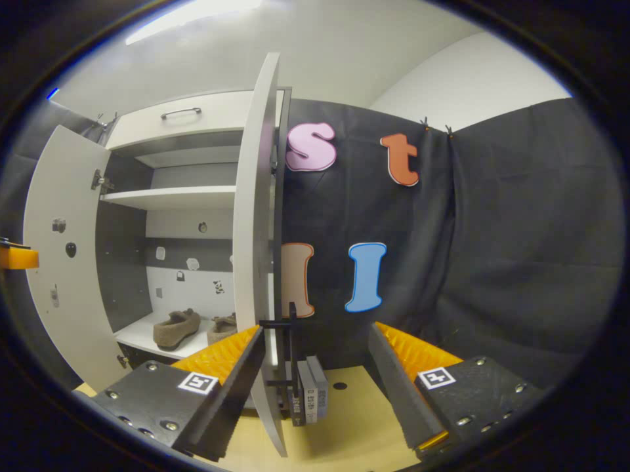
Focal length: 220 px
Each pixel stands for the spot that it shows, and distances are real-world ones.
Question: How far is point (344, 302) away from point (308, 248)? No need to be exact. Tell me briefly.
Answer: Somewhere around 26 centimeters.

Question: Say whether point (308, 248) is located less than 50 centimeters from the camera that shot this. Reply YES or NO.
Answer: NO

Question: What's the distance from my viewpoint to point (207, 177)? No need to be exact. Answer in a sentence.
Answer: I'd estimate 66 centimeters.

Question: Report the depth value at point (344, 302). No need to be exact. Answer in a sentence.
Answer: The depth is 73 centimeters.

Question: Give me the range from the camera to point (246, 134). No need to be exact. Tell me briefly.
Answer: Estimated at 15 centimeters.

